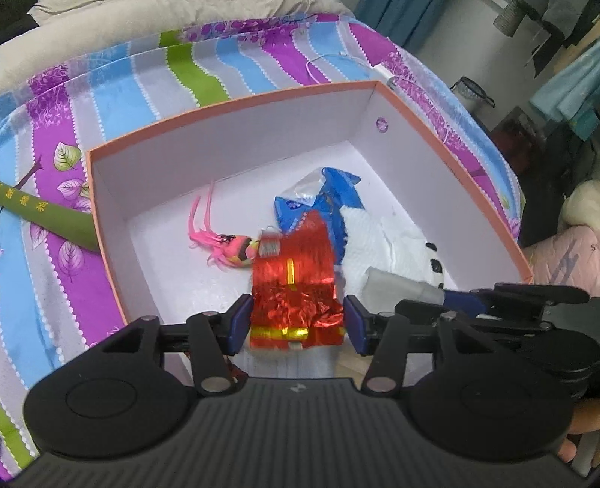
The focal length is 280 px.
Relative to the camera, the pink feathered toy at column 229, row 250 sits at a depth of twenty-seven centimetres.
The image puts the orange-rimmed white box at column 234, row 104 at a depth of twenty-three centimetres.
Depth comparison of the blue plastic bag at column 319, row 199 and the red foil pouch at column 296, row 285: the farther is the blue plastic bag.
Comparing the spot at pixel column 81, row 220 with the bin at column 471, row 92, the object at greater depth is the bin at column 471, row 92.
